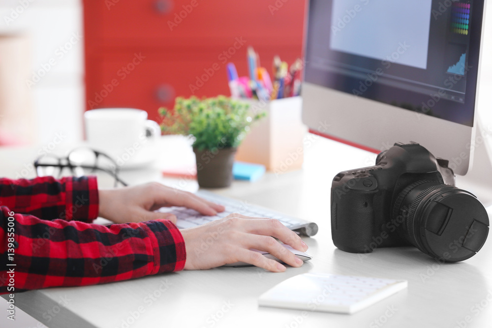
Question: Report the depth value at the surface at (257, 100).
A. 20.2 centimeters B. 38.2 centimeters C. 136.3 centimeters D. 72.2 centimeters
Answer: C. 136.3 centimeters

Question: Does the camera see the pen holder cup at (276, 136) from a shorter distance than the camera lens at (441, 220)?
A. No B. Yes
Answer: A. No

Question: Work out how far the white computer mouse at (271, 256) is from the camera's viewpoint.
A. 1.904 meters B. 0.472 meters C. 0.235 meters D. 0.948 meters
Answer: D. 0.948 meters

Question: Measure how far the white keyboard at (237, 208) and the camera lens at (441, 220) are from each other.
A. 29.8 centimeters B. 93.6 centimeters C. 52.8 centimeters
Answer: A. 29.8 centimeters

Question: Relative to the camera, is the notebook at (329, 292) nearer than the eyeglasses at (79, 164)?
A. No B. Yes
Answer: B. Yes

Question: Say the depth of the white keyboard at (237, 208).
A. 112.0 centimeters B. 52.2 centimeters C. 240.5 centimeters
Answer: A. 112.0 centimeters

